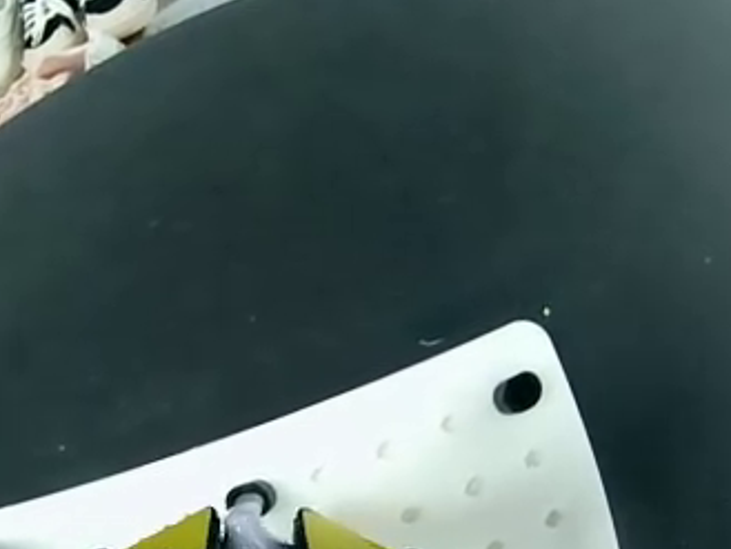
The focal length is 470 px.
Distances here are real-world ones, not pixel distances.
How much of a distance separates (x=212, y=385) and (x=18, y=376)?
8.1 cm

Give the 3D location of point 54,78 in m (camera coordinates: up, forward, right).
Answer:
(0.242, 0.420, -0.337)

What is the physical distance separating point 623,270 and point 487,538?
4.08 inches

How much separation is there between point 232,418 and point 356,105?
125mm

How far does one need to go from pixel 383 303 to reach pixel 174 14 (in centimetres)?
150.4

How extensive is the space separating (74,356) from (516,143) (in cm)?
18.3

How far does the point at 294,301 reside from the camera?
14.9cm

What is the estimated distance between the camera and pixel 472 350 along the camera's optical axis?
0.137 metres

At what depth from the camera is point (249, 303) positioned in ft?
0.487

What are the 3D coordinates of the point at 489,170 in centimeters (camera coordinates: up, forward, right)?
(3.9, 16.7, 4.7)

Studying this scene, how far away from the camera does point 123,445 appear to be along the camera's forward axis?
0.131 metres

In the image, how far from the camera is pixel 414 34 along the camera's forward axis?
0.193m

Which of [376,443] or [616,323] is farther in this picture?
[616,323]

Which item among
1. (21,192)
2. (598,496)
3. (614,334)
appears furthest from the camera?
(21,192)

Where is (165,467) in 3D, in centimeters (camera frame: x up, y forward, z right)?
(-5.8, 12.2, -5.9)

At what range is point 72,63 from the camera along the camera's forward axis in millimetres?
430

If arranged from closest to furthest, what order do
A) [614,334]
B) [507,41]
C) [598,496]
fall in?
1. [598,496]
2. [614,334]
3. [507,41]

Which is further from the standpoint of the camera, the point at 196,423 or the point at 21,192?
the point at 21,192

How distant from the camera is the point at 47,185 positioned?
6.61 inches

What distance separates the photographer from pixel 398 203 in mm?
162

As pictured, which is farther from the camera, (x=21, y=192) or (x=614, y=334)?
(x=21, y=192)

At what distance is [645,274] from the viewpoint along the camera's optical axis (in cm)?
15.5

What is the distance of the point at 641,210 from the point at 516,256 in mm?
64
